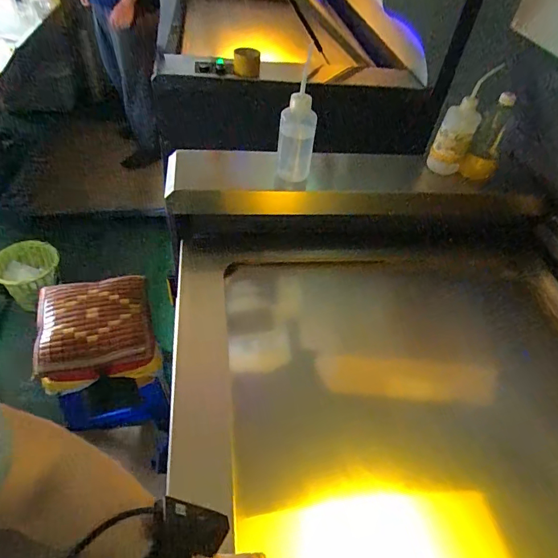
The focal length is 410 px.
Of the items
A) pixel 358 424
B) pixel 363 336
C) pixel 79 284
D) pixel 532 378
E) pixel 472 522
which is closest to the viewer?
pixel 472 522

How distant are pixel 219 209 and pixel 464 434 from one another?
0.734m

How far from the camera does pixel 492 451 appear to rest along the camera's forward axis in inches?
34.85

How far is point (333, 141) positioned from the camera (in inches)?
39.15

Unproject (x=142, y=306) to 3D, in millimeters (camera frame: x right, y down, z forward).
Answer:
(-427, 86, 1293)

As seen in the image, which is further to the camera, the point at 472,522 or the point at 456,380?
the point at 456,380

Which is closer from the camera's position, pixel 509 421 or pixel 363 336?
pixel 509 421

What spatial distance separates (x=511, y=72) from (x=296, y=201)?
52.0cm

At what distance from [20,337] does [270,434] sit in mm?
1373

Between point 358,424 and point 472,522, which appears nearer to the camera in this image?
point 472,522

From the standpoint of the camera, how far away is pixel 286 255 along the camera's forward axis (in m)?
0.966

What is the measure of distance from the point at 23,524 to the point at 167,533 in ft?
0.388

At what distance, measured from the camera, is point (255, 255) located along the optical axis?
37.26 inches

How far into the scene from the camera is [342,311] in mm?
1073

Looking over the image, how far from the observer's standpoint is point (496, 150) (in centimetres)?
97.4

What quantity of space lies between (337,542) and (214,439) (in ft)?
1.274

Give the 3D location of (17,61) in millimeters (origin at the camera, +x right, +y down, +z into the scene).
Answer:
(-1064, -883, 1678)

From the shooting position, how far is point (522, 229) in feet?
3.301

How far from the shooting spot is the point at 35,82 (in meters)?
1.739

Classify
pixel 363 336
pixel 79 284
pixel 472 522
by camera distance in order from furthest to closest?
pixel 79 284 > pixel 363 336 > pixel 472 522

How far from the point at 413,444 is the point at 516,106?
78.7 centimetres

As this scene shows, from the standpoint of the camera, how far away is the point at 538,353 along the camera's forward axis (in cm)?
88.4

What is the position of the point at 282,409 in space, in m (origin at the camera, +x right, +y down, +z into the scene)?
(0.008, 0.316, 0.999)
